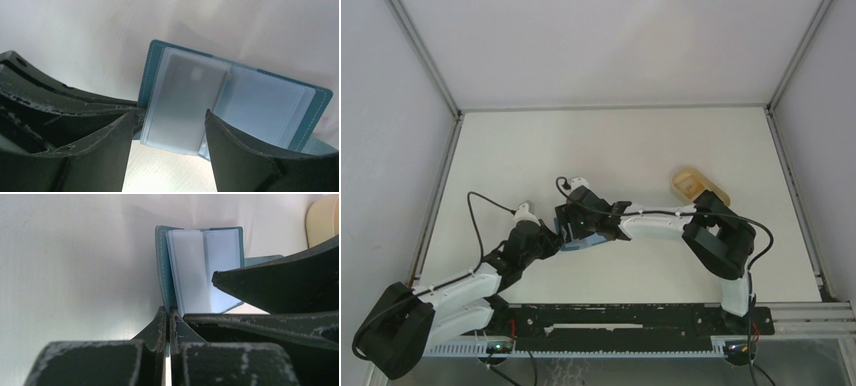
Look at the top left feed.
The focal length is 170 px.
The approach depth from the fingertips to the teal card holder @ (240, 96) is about 1.8cm.
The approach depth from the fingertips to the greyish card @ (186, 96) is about 1.5cm.
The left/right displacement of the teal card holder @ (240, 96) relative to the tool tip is 6.5cm right.
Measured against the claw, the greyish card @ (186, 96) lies right.
